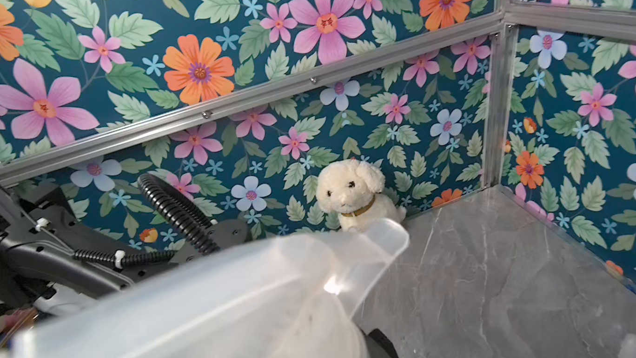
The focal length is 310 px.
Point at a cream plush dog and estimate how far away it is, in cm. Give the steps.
Position in the image: (356, 198)
Edges: (316, 202), (384, 189)
Size in the image = √((384 − 316)² + (202 − 189)²) = 69 px
Real size ≈ 14.9 cm
Depth = focal length × real size ÷ size in the image = 310 × 14.9 ÷ 69 = 66.9 cm
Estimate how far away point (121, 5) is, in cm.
49.0
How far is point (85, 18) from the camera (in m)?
0.485
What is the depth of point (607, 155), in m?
0.563
